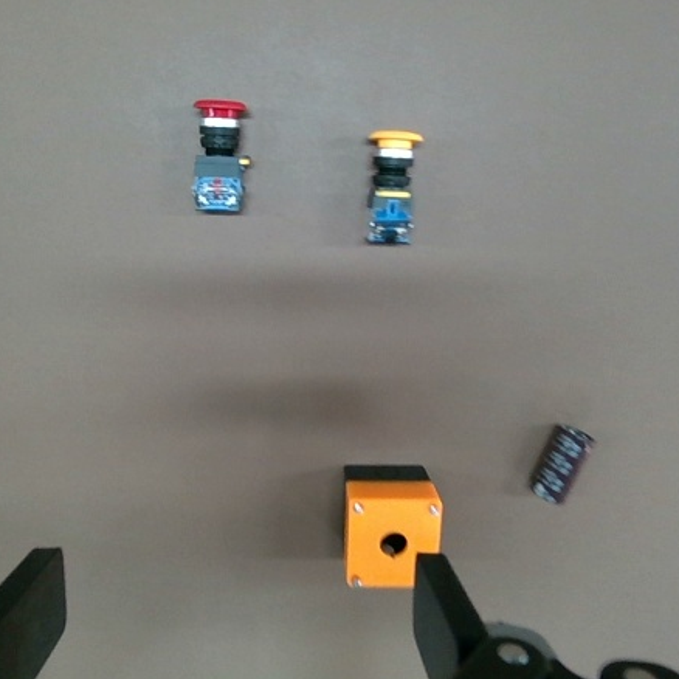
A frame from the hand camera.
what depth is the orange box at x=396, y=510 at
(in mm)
467 mm
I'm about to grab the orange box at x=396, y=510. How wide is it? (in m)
0.074 m
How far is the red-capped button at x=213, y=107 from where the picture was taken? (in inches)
16.7 in
